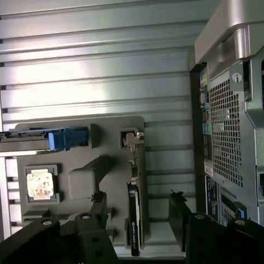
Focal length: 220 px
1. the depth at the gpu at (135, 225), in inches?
11.0
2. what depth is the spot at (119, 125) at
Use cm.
35.3
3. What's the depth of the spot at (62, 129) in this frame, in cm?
23.1
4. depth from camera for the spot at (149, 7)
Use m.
0.350
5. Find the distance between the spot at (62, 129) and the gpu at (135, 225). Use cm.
15.6
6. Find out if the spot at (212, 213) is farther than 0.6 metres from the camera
no
